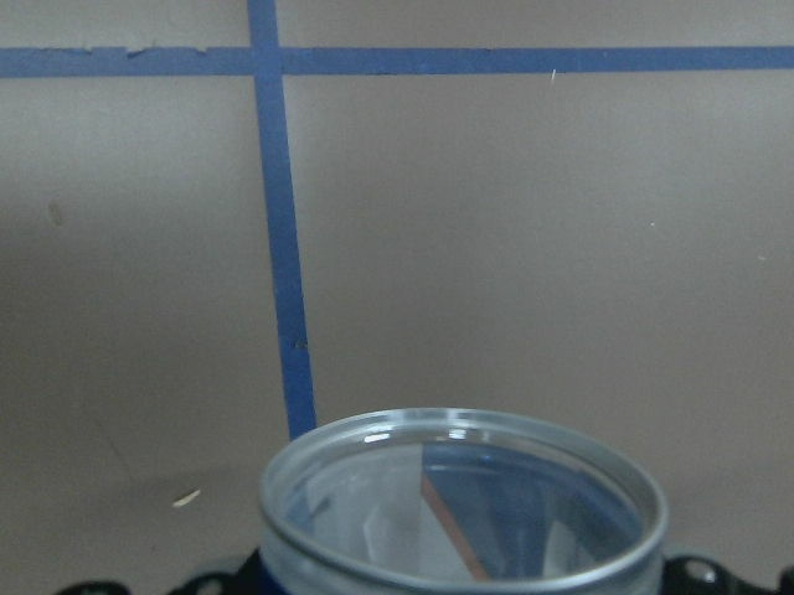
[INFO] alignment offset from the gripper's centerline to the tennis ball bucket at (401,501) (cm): 1.2 to the left; 2.1 down
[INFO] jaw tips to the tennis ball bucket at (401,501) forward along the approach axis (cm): 4.7
